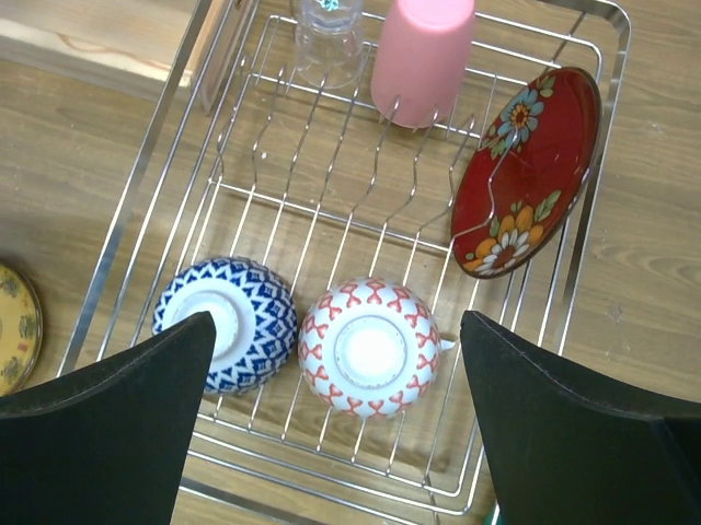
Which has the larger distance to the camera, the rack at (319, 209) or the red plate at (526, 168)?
rack
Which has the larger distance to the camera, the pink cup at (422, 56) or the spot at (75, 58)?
spot at (75, 58)
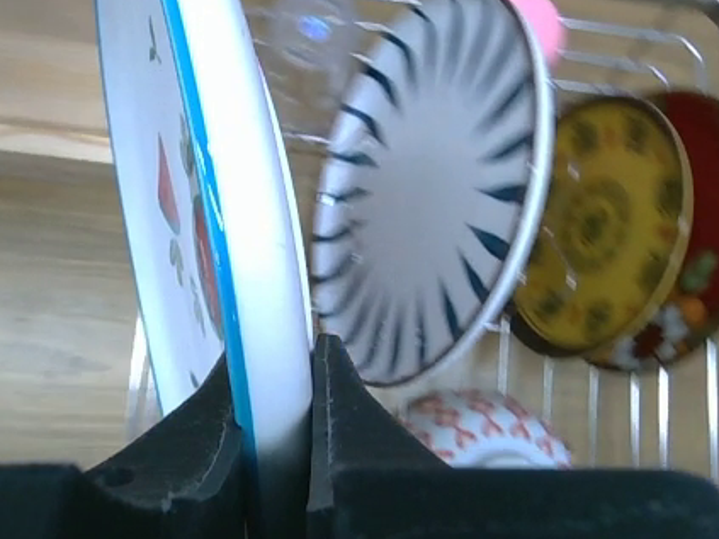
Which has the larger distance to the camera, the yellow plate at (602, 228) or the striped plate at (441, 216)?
yellow plate
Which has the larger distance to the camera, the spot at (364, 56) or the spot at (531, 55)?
spot at (364, 56)
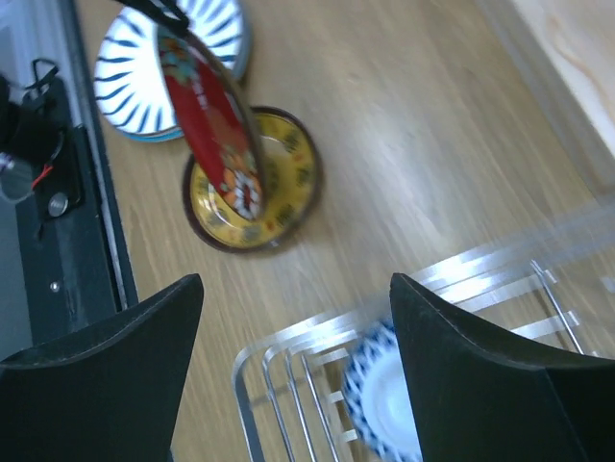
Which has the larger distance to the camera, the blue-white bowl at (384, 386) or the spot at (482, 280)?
spot at (482, 280)
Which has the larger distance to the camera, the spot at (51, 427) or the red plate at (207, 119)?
red plate at (207, 119)
